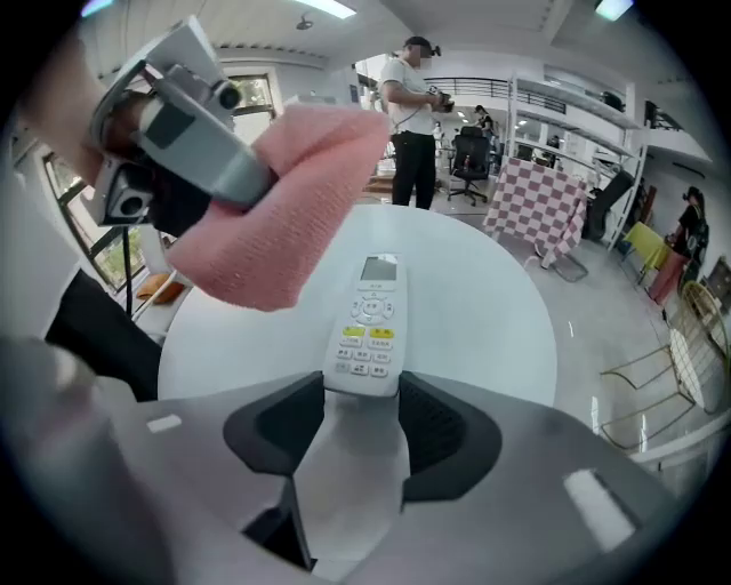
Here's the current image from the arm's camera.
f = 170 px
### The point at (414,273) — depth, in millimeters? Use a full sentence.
In this image, the depth of the point at (414,273) is roughly 201 millimeters.

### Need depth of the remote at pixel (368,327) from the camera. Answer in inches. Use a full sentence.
The remote at pixel (368,327) has a depth from the camera of 4.0 inches.

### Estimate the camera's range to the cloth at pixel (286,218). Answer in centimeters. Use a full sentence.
The cloth at pixel (286,218) has a depth from the camera of 8.2 centimeters.

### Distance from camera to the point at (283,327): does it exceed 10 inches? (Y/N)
N

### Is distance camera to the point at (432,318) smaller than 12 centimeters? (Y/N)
N

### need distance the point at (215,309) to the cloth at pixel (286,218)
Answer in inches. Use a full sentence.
The actual distance between the point at (215,309) and the cloth at pixel (286,218) is close to 8.2 inches.

